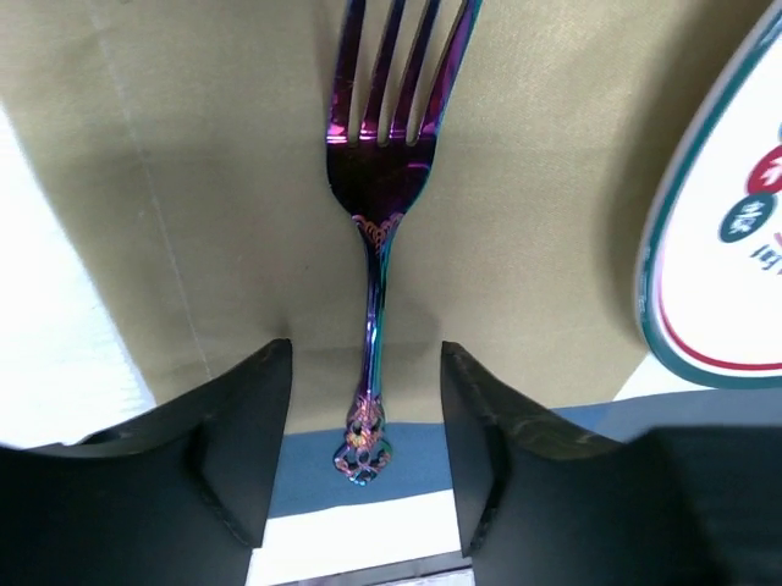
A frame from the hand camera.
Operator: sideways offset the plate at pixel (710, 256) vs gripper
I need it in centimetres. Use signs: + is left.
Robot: -11.4
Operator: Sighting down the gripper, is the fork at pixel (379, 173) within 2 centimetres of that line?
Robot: No.
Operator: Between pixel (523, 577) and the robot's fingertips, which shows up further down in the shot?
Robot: Pixel (523, 577).
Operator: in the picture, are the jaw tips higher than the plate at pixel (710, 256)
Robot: No.
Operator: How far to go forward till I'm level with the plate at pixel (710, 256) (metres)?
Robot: 0.029
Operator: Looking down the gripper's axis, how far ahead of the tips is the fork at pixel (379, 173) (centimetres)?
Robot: 1.4
